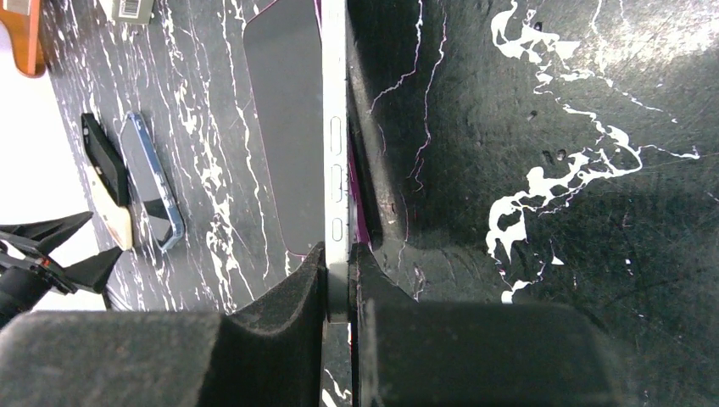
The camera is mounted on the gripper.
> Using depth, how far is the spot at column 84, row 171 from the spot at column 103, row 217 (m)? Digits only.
0.102
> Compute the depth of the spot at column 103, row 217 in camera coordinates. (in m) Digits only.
0.644
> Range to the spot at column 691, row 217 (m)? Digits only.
0.108
